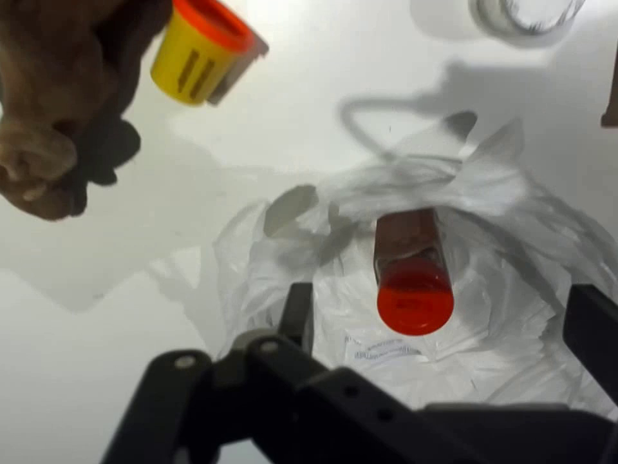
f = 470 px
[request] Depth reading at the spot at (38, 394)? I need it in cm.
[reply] Roughly 48.1 cm.
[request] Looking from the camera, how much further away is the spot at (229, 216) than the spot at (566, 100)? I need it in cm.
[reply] Roughly 7.3 cm.
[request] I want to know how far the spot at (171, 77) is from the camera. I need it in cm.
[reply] About 30.6 cm from the camera.
